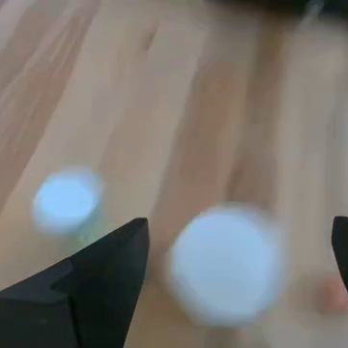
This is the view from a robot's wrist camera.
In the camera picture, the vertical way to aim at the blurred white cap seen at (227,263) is down.
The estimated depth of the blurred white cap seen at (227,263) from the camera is twelve centimetres.
